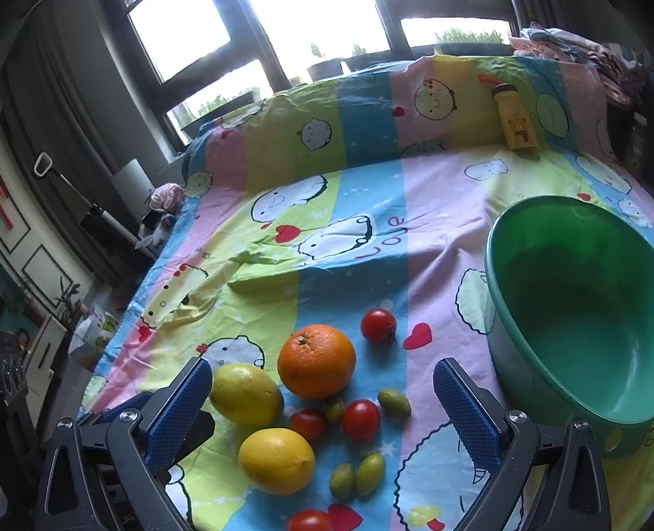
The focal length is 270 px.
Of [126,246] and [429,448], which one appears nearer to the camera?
[429,448]

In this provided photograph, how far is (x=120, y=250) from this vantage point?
3.662 feet

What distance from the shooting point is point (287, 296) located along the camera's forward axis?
11.72 inches

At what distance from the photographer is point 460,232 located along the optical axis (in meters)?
0.251

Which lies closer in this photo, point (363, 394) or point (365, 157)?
point (363, 394)

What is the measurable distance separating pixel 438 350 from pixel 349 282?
0.388 feet

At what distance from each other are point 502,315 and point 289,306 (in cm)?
22.3

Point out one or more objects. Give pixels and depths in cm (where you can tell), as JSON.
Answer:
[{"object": "yellow lemon", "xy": [276, 460], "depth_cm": 13.3}, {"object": "yellow bear-print bottle", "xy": [515, 123], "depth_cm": 35.7}, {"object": "yellow-green pear", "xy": [246, 393], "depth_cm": 18.3}, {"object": "green bowl", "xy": [585, 298]}]

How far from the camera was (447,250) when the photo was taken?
24.0 cm

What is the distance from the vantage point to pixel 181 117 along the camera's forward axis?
45.43 inches

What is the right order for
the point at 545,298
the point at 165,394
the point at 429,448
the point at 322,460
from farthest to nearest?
the point at 545,298
the point at 322,460
the point at 429,448
the point at 165,394

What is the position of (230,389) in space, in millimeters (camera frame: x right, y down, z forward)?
(-75, 96, 183)

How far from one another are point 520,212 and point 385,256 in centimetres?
14.2

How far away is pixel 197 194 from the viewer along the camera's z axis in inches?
24.48

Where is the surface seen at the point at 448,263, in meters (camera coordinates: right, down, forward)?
(0.117, -0.003, 0.238)

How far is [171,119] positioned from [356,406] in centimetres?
157.8

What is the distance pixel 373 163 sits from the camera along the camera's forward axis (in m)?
0.526

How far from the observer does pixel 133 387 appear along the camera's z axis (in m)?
0.283
